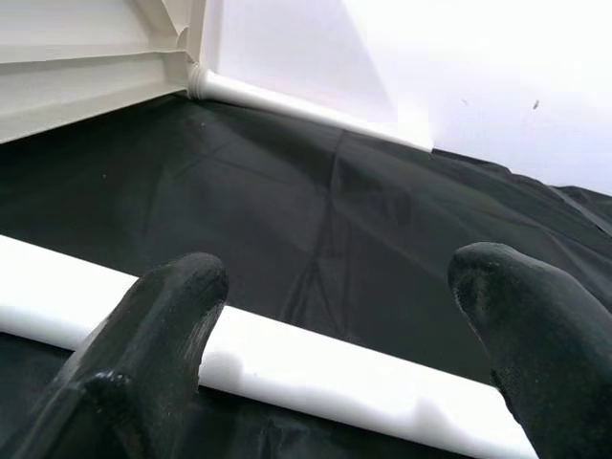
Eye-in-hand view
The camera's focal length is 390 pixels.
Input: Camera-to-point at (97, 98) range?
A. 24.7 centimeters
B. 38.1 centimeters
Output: B. 38.1 centimeters
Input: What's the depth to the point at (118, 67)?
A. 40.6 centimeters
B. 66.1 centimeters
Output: A. 40.6 centimeters
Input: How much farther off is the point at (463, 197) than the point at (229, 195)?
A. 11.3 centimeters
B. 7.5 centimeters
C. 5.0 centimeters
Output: A. 11.3 centimeters
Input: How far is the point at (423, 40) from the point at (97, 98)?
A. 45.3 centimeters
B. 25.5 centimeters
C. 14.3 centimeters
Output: A. 45.3 centimeters
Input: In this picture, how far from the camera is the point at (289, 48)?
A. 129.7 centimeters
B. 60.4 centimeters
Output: B. 60.4 centimeters
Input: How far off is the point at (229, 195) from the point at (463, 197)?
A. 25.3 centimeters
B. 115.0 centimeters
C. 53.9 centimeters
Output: A. 25.3 centimeters
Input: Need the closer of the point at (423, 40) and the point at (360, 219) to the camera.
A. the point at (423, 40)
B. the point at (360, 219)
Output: B. the point at (360, 219)
